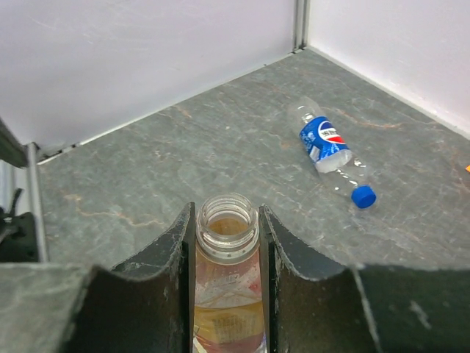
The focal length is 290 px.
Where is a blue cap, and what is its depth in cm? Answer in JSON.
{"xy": [363, 196], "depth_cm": 39.4}
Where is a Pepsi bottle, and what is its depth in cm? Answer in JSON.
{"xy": [343, 173], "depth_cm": 45.9}
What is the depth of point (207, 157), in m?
0.54
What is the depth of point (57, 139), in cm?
65.7
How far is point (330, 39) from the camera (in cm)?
71.4
